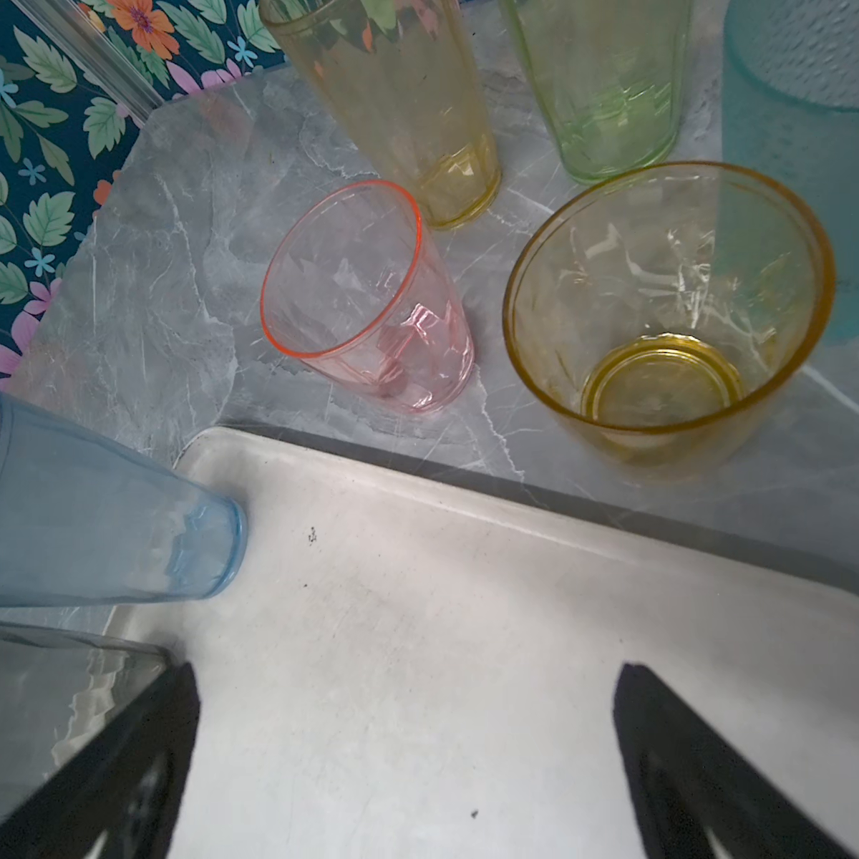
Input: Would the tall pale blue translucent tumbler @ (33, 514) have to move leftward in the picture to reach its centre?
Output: no
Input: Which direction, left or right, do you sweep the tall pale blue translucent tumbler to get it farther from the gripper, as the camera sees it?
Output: left
